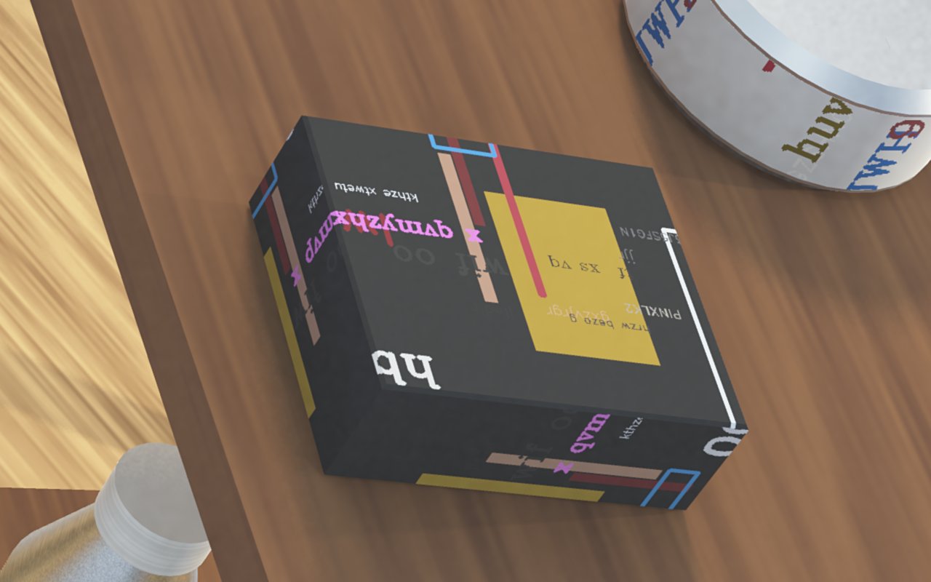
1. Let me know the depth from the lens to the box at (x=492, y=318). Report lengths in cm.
The depth is 74.6 cm.
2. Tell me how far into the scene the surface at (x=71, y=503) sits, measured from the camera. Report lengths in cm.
108.5 cm.
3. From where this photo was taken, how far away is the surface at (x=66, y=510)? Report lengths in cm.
108.2 cm or so.
